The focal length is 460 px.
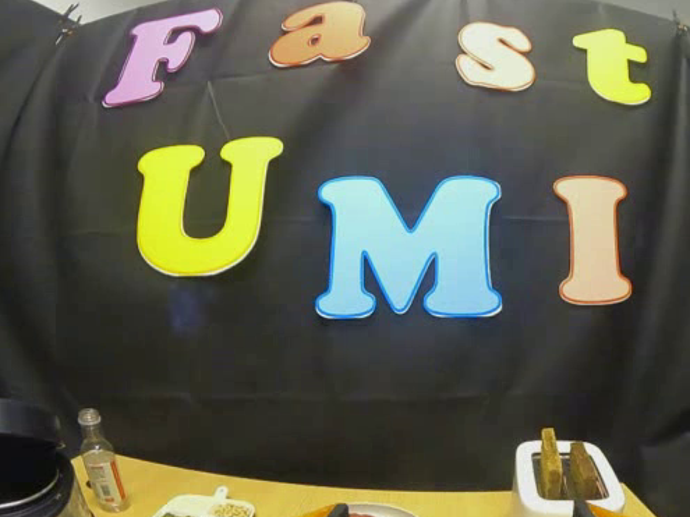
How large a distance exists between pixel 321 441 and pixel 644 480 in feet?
2.506

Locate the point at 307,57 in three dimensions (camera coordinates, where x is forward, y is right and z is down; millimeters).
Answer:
(1005, -124, -562)

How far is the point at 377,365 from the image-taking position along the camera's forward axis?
873 millimetres

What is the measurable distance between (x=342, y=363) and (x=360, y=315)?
0.375ft

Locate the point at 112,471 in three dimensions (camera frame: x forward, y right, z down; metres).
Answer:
(0.599, -0.423, 0.369)

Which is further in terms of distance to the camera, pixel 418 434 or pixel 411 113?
pixel 411 113

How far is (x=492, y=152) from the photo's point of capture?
36.31 inches

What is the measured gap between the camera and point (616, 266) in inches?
33.43

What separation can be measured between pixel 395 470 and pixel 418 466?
5.2 cm

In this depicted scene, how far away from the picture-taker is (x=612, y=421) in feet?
2.653

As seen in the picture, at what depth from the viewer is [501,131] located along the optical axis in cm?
93.0

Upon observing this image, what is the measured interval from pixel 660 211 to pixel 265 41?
110.4 cm

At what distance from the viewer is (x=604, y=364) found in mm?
829

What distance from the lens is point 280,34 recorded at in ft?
3.404

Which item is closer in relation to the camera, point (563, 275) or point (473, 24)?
point (563, 275)

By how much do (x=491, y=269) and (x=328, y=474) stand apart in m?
0.605

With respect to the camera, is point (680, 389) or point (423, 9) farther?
point (423, 9)

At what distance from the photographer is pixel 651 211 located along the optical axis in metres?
0.872

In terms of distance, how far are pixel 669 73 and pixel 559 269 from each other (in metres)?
0.806

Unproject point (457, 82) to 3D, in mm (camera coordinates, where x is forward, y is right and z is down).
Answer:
(962, 236, -479)

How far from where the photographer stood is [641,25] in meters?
0.982
